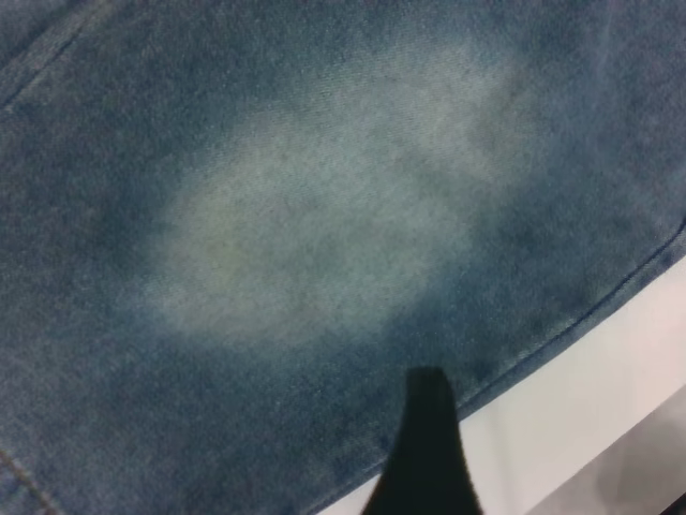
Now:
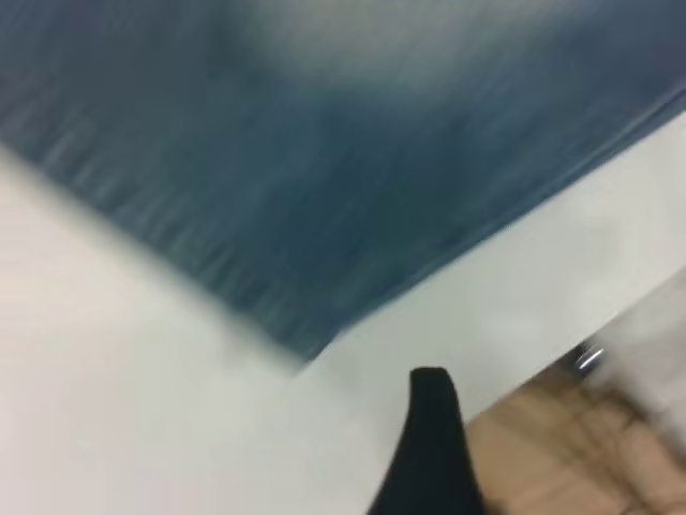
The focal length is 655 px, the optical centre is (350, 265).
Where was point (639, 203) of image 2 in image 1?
[480, 459]
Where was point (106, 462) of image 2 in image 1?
out of view
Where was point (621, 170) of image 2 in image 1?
[467, 427]
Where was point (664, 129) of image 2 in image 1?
[504, 397]
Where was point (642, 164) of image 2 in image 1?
[485, 425]
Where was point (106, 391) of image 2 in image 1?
out of view
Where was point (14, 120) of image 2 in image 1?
out of view
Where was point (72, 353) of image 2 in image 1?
out of view
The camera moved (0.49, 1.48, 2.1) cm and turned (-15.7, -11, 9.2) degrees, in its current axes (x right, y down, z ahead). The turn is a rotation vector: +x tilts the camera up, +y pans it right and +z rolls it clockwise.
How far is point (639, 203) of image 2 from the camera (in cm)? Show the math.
In image 1: (480, 459)
Lens distortion: small
Without the rotation = (480, 459) rotated by (15.7, 11, -9.2) degrees = (626, 247)
Disparity in y = 247 - 203 = 44 px
Pixels from centre = 247 - 265 = -18 px
Depth = (focal length * move down - pixels from centre * move ahead) / disparity = (655 * 1.48 - (-18) * 2.1) / 44 = (969.4 - (-37.8)) / 44 = 1007.2 / 44 = 22.9 cm
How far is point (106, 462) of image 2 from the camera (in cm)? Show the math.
In image 1: out of view, so can't triangulate
Estimated depth ~ 26.6 cm
